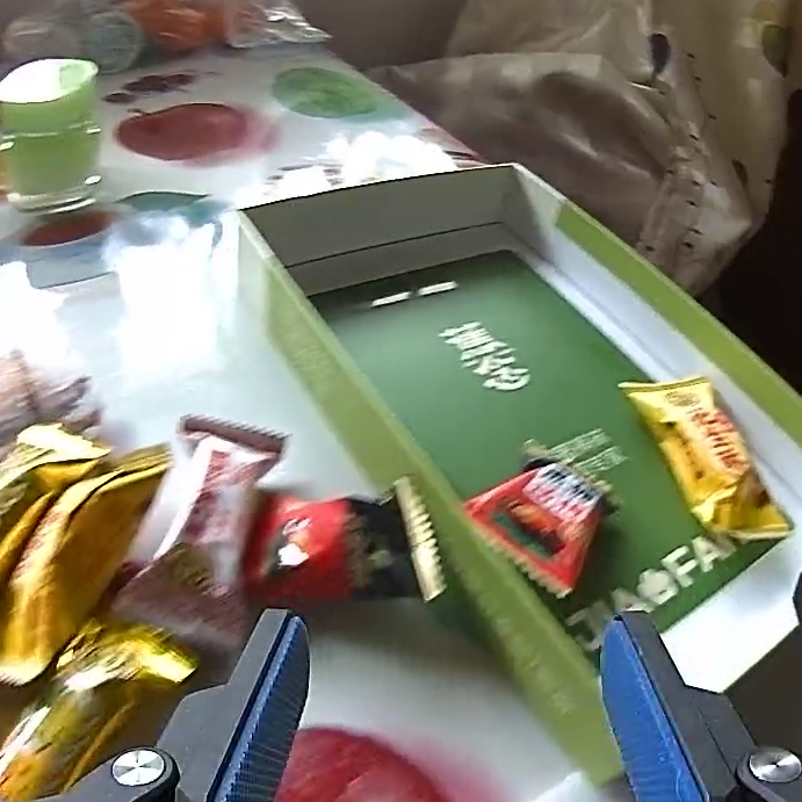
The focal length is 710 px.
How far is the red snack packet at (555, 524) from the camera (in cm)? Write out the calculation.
True size ≈ 3.3 cm
Endpoints: (497, 486), (589, 547)
Size in pixels = √((589 - 497)² + (547 - 486)²) = 110 px
Depth = focal length × true size / size in pixels = 710 × 3.3 / 110 = 21.3 cm
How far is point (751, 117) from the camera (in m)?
0.59
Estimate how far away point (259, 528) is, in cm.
20.7
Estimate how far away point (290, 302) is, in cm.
23.9
